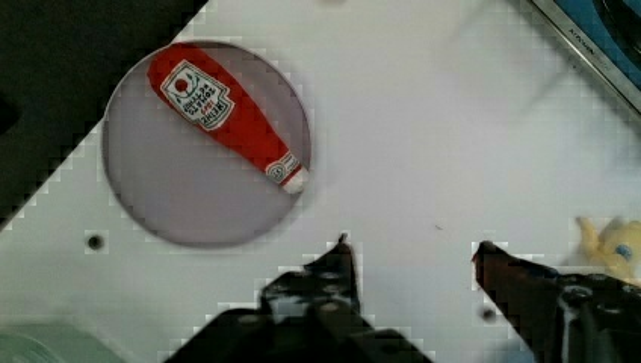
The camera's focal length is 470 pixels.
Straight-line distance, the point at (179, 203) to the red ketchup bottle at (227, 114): 12.7 cm.
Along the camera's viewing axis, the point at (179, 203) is 56.5 cm out.
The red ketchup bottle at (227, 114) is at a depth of 53.2 cm.
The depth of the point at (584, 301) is 11.7 cm.
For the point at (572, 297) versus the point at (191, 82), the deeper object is the point at (191, 82).
